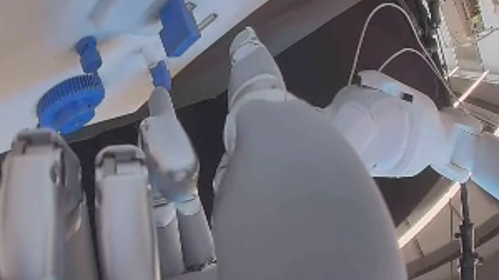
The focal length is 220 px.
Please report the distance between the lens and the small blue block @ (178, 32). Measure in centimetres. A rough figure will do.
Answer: 13 cm.
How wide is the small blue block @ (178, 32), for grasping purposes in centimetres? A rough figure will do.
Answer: 2 cm.
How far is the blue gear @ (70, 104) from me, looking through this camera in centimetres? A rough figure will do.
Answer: 15 cm.
